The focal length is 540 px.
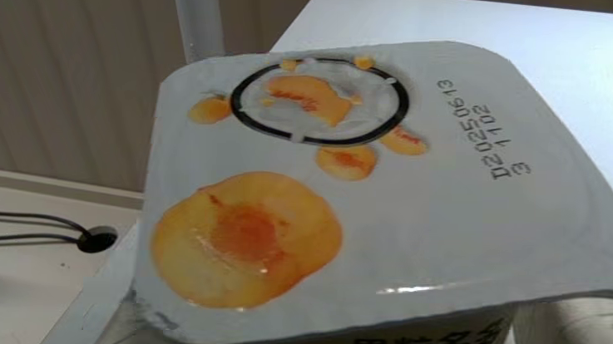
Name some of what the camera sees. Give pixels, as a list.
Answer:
- cup (373, 237)

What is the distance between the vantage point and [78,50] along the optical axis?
0.711 m

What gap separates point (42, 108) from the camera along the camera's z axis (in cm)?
79.0

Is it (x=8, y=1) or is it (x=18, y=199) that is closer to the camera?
(x=8, y=1)

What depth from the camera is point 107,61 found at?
710 millimetres

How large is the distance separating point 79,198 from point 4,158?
0.134 meters

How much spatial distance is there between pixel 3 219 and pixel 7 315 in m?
0.202

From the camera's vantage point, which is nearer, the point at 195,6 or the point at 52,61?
the point at 195,6

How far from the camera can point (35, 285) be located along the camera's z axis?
74.8cm

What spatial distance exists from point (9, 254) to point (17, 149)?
0.168m

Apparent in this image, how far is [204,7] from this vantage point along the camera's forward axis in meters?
0.416

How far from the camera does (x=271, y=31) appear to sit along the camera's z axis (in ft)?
2.058

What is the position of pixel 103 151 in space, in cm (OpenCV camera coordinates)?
(-30.1, -2.9, 81.3)

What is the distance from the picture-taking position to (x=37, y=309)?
714 mm

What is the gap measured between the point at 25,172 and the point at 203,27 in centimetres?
60.8

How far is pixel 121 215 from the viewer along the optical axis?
851 mm

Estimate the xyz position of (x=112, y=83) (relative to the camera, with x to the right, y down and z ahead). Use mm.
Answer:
(-257, -117, 730)
